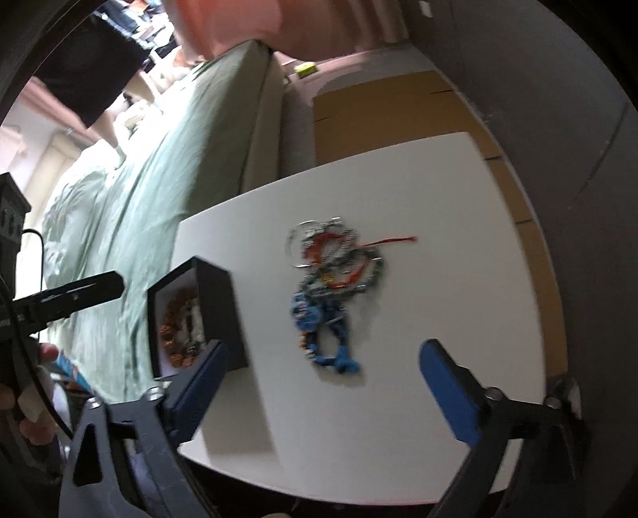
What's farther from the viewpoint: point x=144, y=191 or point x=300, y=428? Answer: Probably point x=144, y=191.
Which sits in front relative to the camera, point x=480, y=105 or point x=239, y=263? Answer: That would be point x=239, y=263.
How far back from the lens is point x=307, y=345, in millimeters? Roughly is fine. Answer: It's roughly 209mm from the lens.
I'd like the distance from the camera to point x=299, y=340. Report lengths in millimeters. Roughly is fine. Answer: About 221mm from the camera.
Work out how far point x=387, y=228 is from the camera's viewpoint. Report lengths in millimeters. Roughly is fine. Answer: Approximately 219mm.
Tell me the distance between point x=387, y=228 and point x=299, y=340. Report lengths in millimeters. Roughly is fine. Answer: Just about 132mm.
